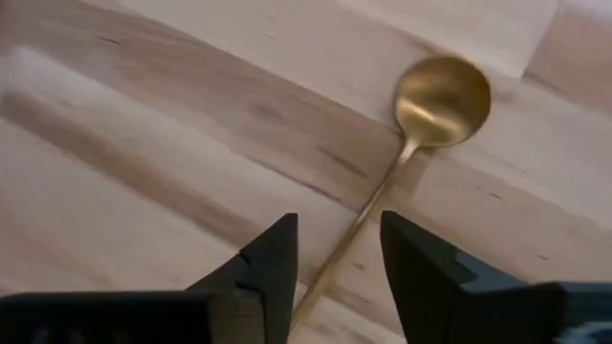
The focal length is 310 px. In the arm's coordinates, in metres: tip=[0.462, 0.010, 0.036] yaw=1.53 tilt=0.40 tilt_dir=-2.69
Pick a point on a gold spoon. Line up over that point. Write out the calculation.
Gold spoon: pixel (442, 99)
Where the gripper would land: (350, 210)
Gap right in the image ≈ 0.039 m
Gap up in the image ≈ 0.050 m
Image right, in the arm's axes = (cos(yaw), sin(yaw)) = (cos(1.53), sin(1.53)) = (0.041, 0.999)
Image up, in the arm's axes = (-sin(yaw), cos(yaw)) = (-0.999, 0.041)
Move = gap right · image right + gap up · image up = 0.039 · (0.041, 0.999) + 0.050 · (-0.999, 0.041) = (-0.048, 0.041) m
Goal = tip + move = (0.462, 0.010) + (-0.048, 0.041) = (0.414, 0.051) m
Length of the move = √((-0.048)² + 0.041²) = 0.063 m
Already lined up (within 0.02 m)? 0.063 ≥ 0.02, so no
